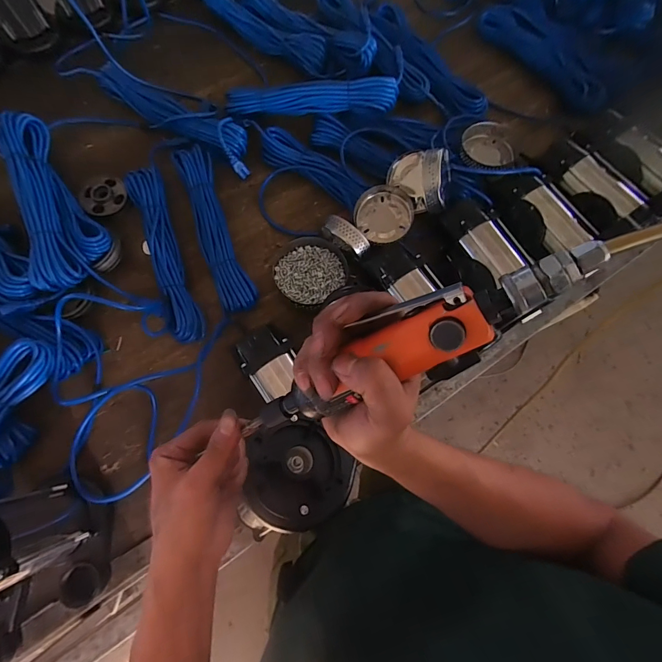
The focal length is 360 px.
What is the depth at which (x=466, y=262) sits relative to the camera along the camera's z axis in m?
0.65

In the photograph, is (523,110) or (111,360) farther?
(523,110)

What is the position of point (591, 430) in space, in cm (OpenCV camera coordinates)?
(110.3, 42.0, 153.8)

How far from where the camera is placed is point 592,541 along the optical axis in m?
0.29

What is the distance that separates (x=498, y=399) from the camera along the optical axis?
1.52 metres

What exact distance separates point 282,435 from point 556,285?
0.30 meters

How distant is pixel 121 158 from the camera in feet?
2.51

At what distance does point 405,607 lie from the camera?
303mm

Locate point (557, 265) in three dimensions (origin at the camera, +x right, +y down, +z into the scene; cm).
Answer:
(11.7, -3.4, 18.7)

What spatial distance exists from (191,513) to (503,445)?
1.53 metres

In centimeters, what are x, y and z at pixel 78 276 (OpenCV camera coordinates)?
(-42.6, -9.2, 61.2)

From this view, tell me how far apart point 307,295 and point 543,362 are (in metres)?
1.40

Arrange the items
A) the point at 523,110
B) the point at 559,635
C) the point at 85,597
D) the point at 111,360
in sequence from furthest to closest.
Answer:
the point at 523,110
the point at 111,360
the point at 85,597
the point at 559,635

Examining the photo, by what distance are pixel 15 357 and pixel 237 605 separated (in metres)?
1.19

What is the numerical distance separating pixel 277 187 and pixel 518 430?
1.40 meters

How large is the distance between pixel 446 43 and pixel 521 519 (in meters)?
1.03

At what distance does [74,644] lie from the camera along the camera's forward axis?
0.53m

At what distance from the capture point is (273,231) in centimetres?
72.1

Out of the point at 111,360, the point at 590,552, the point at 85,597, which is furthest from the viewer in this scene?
the point at 111,360

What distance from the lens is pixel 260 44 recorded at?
824 mm

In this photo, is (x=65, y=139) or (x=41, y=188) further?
(x=65, y=139)

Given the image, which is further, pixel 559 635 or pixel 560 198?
pixel 560 198

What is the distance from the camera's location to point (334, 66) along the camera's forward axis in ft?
2.62
